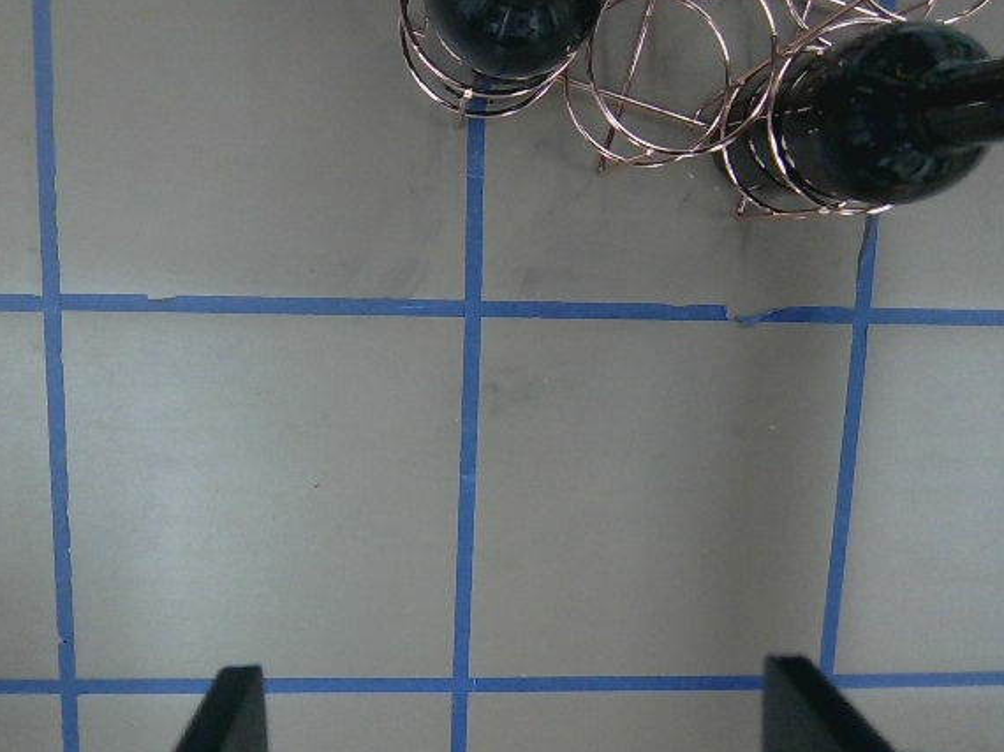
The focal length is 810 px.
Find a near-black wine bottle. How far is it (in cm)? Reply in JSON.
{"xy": [511, 14], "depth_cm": 29.3}
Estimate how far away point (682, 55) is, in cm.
46.5
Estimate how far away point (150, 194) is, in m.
0.461
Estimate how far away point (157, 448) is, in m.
0.483
